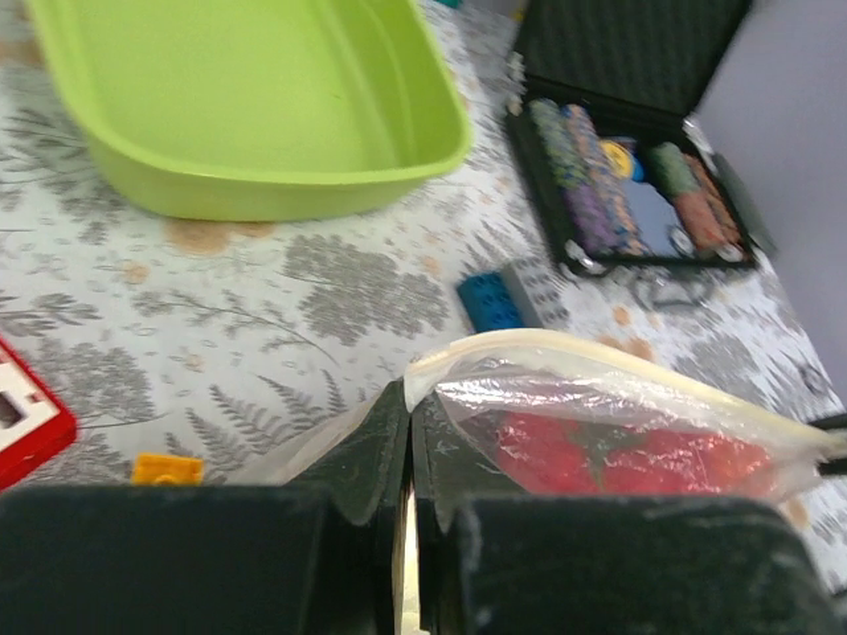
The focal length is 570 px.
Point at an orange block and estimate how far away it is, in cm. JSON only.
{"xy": [166, 468], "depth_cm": 28.5}
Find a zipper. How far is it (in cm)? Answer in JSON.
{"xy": [596, 355], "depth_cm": 16.9}
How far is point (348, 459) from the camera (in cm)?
9.2
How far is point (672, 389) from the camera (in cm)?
18.3
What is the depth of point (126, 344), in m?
0.32
